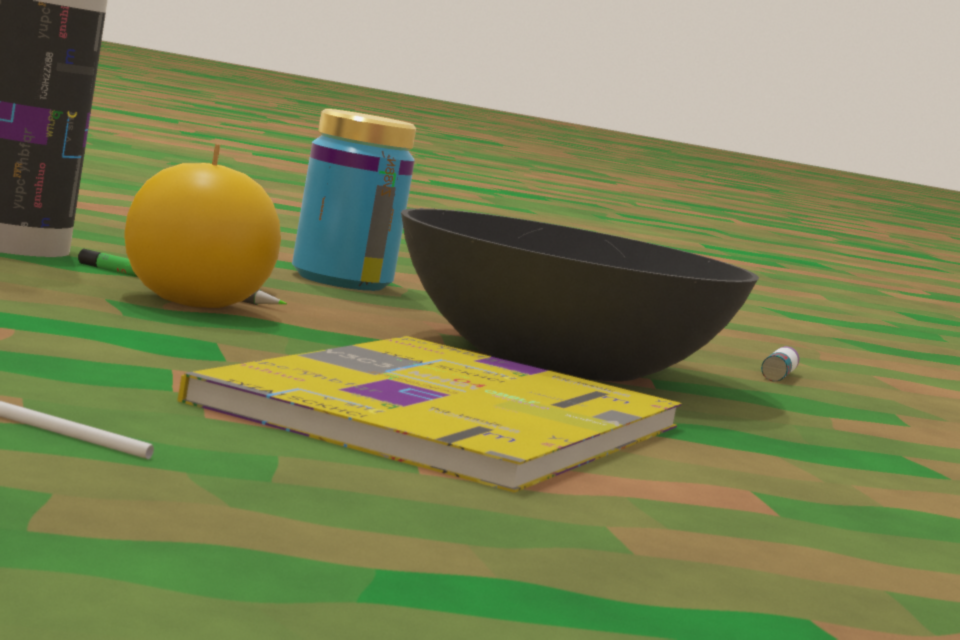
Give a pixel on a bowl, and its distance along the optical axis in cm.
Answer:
(570,294), 85.5 cm

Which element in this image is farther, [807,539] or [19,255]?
[19,255]

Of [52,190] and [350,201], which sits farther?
[350,201]

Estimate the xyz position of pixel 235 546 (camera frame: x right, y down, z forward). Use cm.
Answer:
(-6.7, 6.2, 51.4)

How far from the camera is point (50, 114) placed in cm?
96.7

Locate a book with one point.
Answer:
[436, 408]

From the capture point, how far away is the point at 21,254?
3.198 ft

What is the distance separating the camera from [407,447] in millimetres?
656

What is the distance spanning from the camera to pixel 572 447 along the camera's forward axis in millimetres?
693

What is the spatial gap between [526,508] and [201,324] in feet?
0.945

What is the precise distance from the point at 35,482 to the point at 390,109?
3465mm

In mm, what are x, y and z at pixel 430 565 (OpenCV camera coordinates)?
(-14, 69, 531)

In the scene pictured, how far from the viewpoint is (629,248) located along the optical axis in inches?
39.97

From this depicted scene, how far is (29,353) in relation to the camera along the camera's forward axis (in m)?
0.725

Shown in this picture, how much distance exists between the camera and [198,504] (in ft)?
1.807

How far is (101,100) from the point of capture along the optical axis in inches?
95.91

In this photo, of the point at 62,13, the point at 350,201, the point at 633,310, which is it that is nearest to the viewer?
the point at 633,310

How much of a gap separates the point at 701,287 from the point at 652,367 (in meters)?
0.056

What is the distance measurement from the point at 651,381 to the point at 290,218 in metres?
0.526
